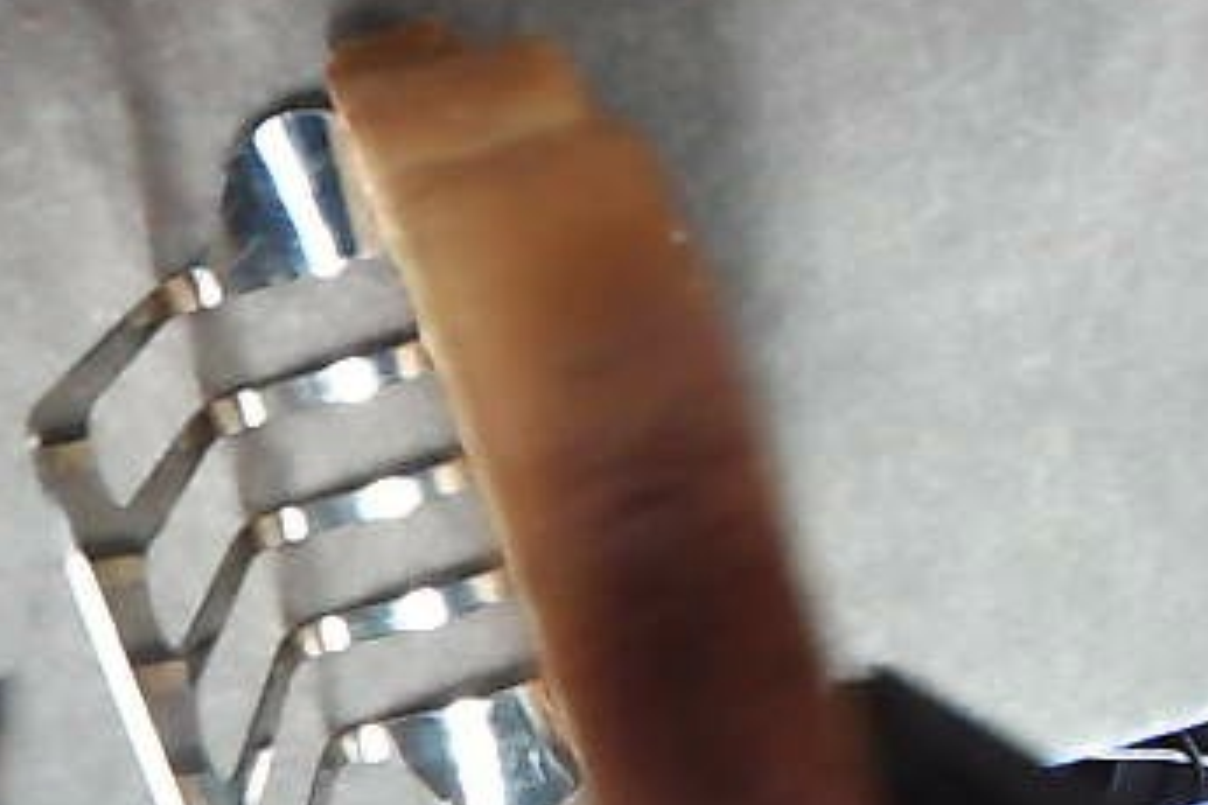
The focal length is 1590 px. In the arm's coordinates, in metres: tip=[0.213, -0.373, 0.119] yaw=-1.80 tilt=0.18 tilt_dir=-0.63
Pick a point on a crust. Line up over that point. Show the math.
Crust: pixel (582, 435)
Spot straight below the gripper: (382, 446)
Error right in the picture ≈ 0.007 m
Error up in the picture ≈ 0.030 m
Picture right, in the arm's axes = (cos(yaw), sin(yaw)) = (cos(-1.80), sin(-1.80)) = (-0.227, -0.974)
Picture up, in the arm's axes = (-sin(yaw), cos(yaw)) = (0.974, -0.227)
Move = error right × picture right + error up × picture up = 0.007 × (-0.227, -0.974) + 0.030 × (0.974, -0.227) = (0.028, -0.014) m
New position = tip + move = (0.213, -0.373) + (0.028, -0.014) = (0.241, -0.387) m
Distance to move = √(0.028² + (-0.014)²) = 0.031 m
Lined up to begin with (within 0.02 m)? 0.031 ≥ 0.02, so no
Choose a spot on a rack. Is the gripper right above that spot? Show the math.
Rack: pixel (407, 610)
Spot straight below the gripper: (382, 446)
Error right in the picture ≈ 0.003 m
Error up in the picture ≈ -0.026 m
Picture right, in the arm's axes = (cos(yaw), sin(yaw)) = (cos(-1.80), sin(-1.80)) = (-0.227, -0.974)
Picture up, in the arm's axes = (-sin(yaw), cos(yaw)) = (0.974, -0.227)
Move = error right × picture right + error up × picture up = 0.003 × (-0.227, -0.974) + (-0.026) × (0.974, -0.227) = (-0.026, 0.003) m
New position = tip + move = (0.213, -0.373) + (-0.026, 0.003) = (0.187, -0.370) m
Distance to move = √((-0.026)² + 0.003²) = 0.026 m
Lined up (within 0.02 m)? 0.026 ≥ 0.02, so no
